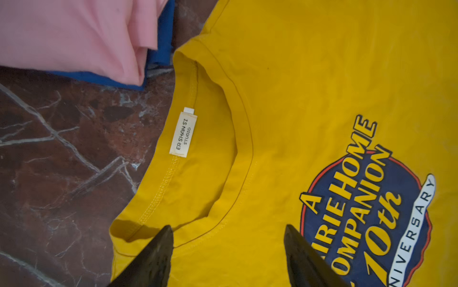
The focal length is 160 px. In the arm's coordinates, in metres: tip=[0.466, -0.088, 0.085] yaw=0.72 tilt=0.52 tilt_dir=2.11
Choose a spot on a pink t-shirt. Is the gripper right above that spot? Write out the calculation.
Pink t-shirt: pixel (96, 36)
Spot straight below the gripper: (219, 200)
Gap right in the image ~ -0.096 m
Gap up in the image ~ 0.128 m
Image right, in the arm's axes = (cos(yaw), sin(yaw)) = (cos(0.72), sin(0.72)) = (0.752, 0.659)
Image up, in the arm's axes = (-sin(yaw), cos(yaw)) = (-0.659, 0.752)
Move = gap right * image right + gap up * image up = -0.096 * (0.752, 0.659) + 0.128 * (-0.659, 0.752) = (-0.157, 0.033) m
New position = tip + move = (0.466, -0.088) + (-0.157, 0.033) = (0.309, -0.055) m
Length of the move = sqrt((-0.157)**2 + 0.033**2) = 0.160 m
Lined up (within 0.02 m)? 0.160 >= 0.02, so no
